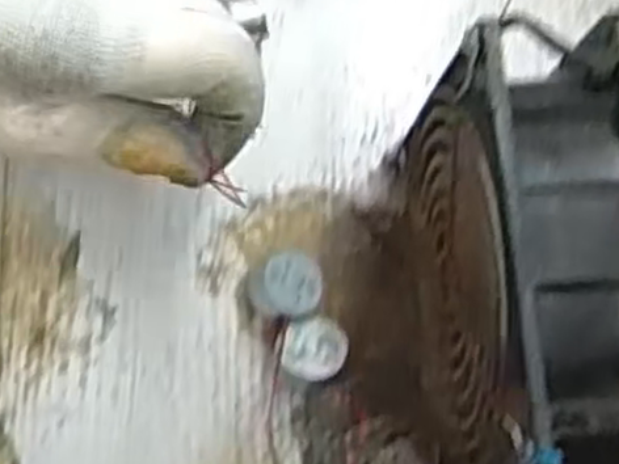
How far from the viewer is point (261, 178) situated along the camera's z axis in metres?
0.368

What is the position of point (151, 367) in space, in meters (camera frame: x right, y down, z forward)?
(-0.057, 0.049, 0.349)

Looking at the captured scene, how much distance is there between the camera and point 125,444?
1.127ft

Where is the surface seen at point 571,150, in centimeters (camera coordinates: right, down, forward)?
(6.8, -2.1, 26.0)

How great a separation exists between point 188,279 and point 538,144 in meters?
0.146

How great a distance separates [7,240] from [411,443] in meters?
0.163

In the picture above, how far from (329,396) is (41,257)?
0.116m

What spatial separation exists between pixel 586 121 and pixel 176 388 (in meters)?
0.171

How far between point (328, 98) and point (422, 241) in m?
0.080

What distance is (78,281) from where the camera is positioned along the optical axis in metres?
0.350

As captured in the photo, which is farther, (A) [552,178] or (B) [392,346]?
(B) [392,346]

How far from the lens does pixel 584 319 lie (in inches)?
10.00

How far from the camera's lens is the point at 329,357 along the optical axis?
0.340 m

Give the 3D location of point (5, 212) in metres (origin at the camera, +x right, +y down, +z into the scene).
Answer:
(-0.111, -0.007, 0.350)

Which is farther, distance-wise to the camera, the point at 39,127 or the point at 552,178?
the point at 39,127

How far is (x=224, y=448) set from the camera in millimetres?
346

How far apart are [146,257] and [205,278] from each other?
23 millimetres

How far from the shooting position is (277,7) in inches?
15.14

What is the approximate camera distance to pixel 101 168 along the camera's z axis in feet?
0.989

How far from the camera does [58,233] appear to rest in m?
0.352

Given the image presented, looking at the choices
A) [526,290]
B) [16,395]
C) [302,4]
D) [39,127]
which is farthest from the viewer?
[302,4]

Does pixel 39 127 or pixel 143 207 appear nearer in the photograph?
pixel 39 127

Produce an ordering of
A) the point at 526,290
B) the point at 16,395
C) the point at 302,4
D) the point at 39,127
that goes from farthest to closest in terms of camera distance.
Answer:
the point at 302,4
the point at 16,395
the point at 39,127
the point at 526,290
